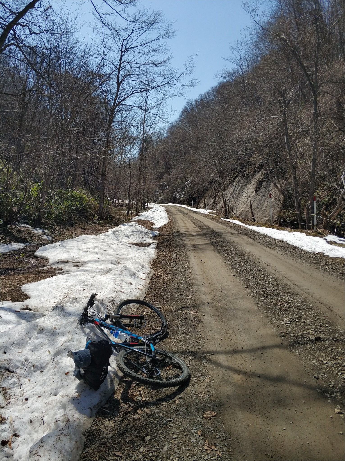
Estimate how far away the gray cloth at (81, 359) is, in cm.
301.6
